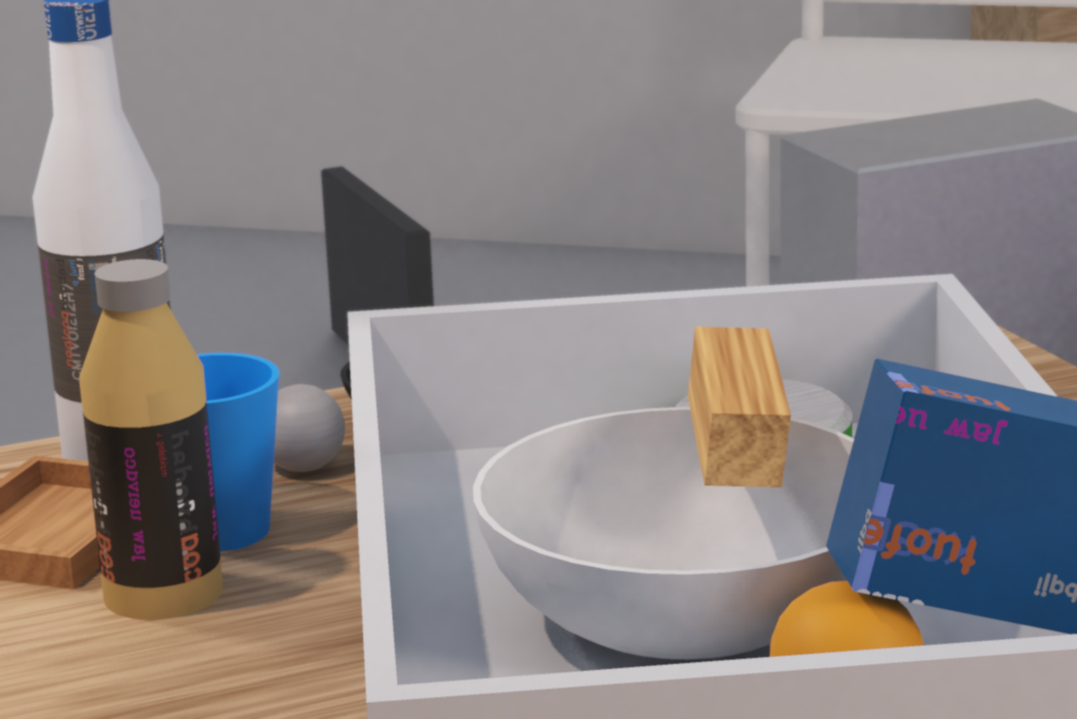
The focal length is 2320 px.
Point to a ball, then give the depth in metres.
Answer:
(307,428), 1.113 metres

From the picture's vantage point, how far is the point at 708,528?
1.015 metres

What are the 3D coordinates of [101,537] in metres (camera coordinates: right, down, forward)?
(-0.186, 0.076, 0.987)

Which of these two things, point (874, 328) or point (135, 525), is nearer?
point (135, 525)

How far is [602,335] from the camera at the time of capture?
1136mm

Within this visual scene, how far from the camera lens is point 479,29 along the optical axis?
374.7 centimetres

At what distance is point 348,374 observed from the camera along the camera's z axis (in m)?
1.198

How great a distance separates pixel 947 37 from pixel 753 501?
2.637m

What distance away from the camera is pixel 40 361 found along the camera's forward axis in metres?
3.382

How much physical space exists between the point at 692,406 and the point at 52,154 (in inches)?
12.96

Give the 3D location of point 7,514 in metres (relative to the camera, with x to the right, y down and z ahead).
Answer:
(-0.250, 0.073, 1.093)

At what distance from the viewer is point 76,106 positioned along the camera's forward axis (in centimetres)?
108.7

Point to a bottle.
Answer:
[149,450]

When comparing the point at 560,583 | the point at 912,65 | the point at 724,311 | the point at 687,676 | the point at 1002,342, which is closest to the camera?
the point at 687,676

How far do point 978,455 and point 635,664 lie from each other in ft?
0.591

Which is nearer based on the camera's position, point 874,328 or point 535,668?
point 535,668

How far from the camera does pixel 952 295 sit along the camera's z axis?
1.121 m

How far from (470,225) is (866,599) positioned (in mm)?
3051

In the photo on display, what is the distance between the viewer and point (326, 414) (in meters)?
1.118
